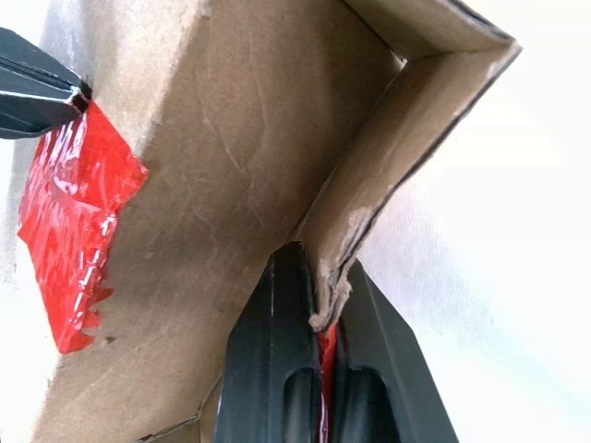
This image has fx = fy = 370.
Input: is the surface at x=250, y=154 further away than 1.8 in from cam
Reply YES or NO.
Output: YES
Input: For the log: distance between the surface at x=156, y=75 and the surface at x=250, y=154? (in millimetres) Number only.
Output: 23
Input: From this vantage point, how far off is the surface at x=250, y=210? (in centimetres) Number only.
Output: 8.7
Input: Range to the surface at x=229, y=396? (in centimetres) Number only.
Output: 5.6
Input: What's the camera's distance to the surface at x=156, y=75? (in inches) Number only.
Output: 2.5
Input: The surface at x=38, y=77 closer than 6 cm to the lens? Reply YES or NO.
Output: NO
